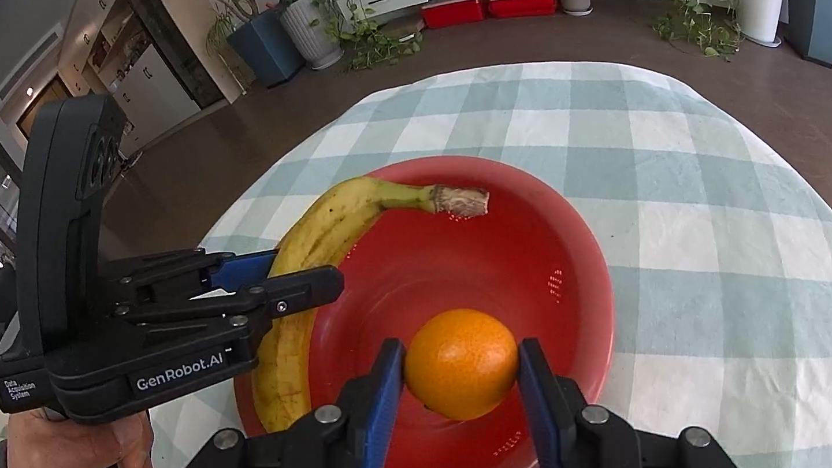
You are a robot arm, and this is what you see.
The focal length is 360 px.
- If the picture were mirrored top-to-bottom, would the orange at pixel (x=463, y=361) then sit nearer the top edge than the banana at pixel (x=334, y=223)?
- yes
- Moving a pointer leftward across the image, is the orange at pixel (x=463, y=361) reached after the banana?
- no
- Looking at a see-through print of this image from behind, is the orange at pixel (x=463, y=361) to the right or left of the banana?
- left
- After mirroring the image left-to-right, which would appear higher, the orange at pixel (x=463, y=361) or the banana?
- the banana
